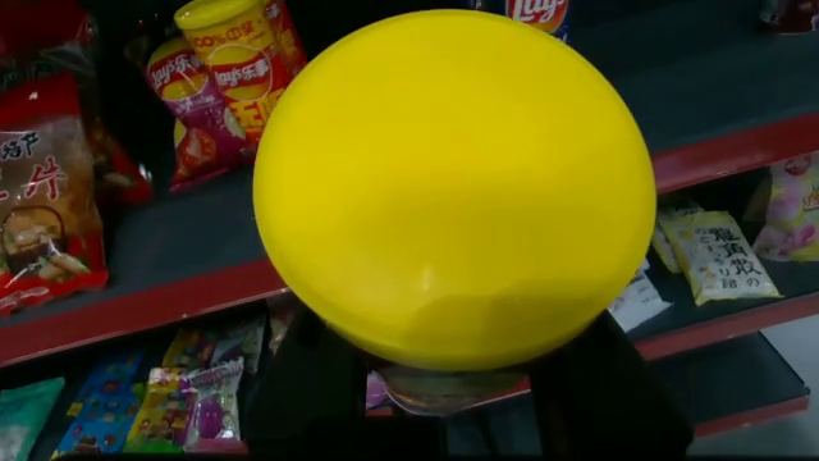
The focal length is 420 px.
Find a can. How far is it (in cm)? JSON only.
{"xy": [223, 24], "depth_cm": 31.7}
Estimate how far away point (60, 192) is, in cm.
46.1
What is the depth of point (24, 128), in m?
0.481
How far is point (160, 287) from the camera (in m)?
0.425
